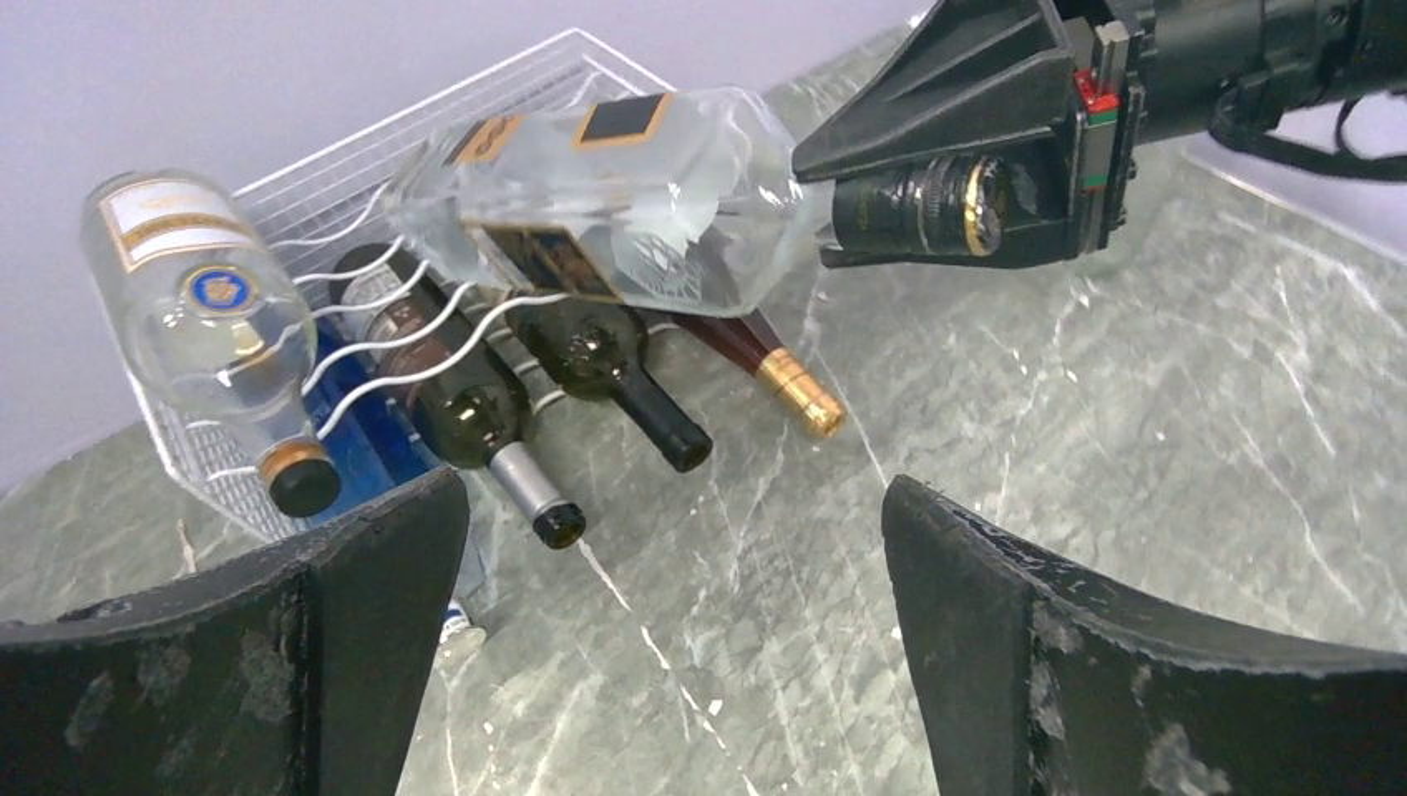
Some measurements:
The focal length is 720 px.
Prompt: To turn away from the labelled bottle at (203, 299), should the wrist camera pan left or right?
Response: right

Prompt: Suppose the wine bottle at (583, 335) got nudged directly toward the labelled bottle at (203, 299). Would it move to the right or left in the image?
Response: left

